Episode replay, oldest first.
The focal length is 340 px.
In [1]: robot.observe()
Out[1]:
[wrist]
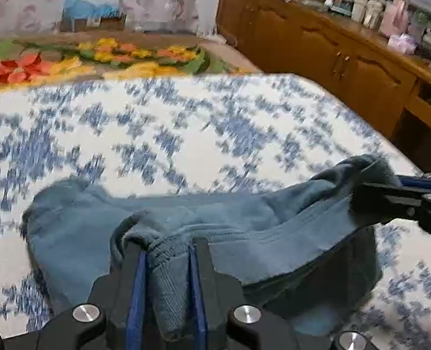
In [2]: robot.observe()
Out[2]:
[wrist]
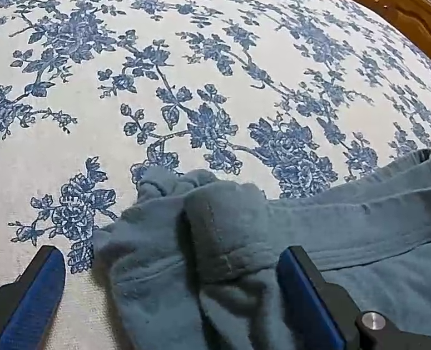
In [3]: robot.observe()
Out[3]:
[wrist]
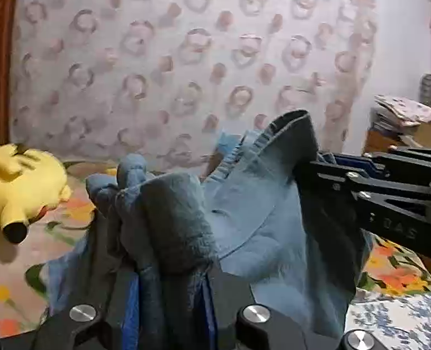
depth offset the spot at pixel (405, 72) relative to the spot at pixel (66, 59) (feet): 1.0
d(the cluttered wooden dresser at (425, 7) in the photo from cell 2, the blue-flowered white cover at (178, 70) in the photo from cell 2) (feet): 4.7
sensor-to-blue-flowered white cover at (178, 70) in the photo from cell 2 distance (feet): 0.7
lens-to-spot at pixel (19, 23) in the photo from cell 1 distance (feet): 5.4
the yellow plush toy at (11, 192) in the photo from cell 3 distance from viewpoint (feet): 2.5
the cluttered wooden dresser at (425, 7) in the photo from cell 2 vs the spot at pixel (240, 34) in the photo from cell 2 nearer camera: spot at pixel (240, 34) in the photo from cell 2
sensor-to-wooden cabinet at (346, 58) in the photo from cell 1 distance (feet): 4.9
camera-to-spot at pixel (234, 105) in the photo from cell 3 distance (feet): 6.7
